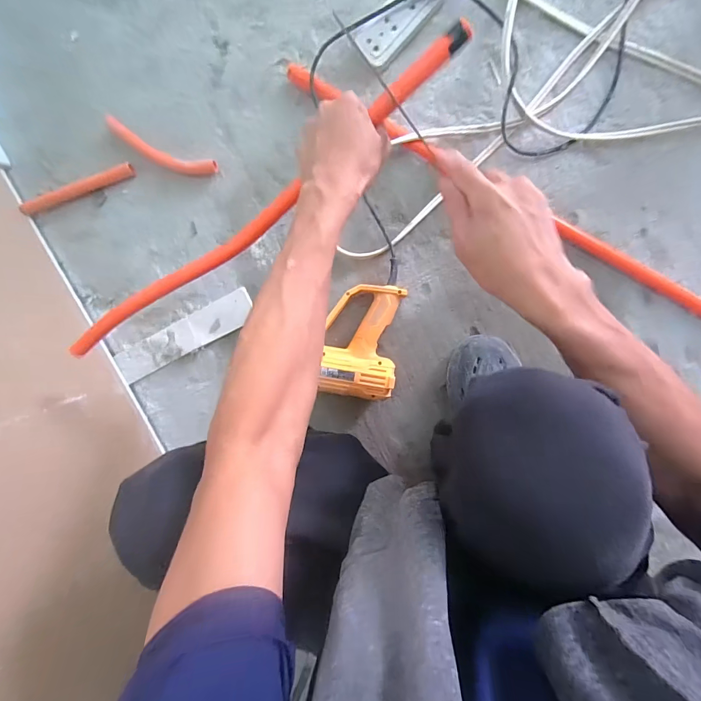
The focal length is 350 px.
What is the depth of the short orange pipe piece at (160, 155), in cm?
61.9
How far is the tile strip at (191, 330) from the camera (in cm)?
65.9
